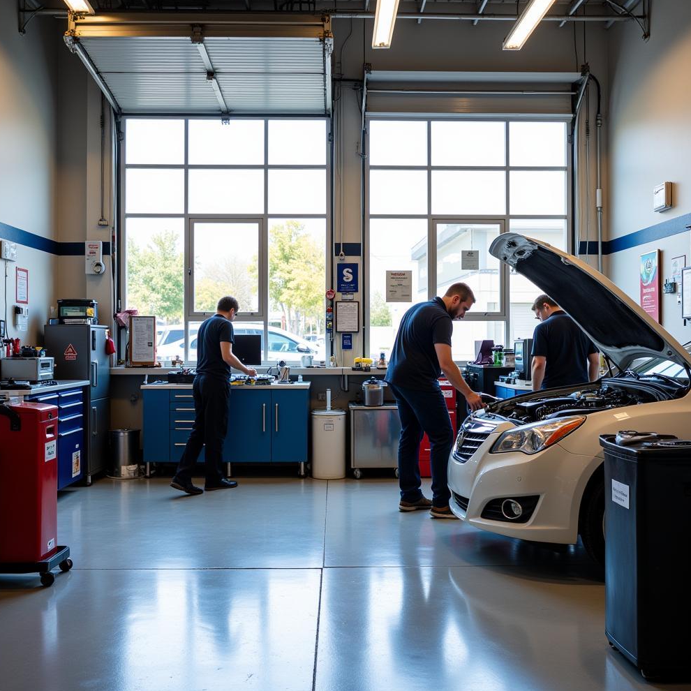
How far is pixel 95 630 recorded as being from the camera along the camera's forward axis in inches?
100

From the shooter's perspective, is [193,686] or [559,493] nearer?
[193,686]

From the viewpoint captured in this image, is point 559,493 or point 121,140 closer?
point 559,493

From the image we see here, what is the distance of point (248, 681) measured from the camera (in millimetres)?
2135

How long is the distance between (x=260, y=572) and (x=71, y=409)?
299 centimetres

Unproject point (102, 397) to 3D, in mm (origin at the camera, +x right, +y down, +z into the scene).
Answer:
(-2405, 515, 6089)

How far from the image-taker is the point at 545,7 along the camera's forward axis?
4815 millimetres

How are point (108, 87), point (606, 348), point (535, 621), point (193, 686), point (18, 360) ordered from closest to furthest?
point (193, 686) → point (535, 621) → point (606, 348) → point (18, 360) → point (108, 87)

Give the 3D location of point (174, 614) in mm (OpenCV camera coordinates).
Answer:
(-751, 1179, 2695)

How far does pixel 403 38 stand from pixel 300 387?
3.97 meters

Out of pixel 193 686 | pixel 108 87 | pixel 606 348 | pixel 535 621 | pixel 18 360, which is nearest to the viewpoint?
pixel 193 686

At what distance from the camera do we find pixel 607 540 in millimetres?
2370

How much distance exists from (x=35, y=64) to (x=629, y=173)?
20.0 ft

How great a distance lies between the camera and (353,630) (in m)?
2.54

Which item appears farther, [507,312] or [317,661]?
[507,312]

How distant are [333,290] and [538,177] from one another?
263cm

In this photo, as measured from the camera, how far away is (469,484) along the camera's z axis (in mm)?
3354

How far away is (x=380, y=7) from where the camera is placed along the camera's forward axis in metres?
4.69

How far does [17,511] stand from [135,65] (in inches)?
175

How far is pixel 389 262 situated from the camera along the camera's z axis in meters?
6.78

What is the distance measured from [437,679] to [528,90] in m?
6.30

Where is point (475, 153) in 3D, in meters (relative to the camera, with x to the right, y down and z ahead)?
(1.46, -2.15, 6.85)

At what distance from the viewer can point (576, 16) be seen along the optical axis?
20.5 feet
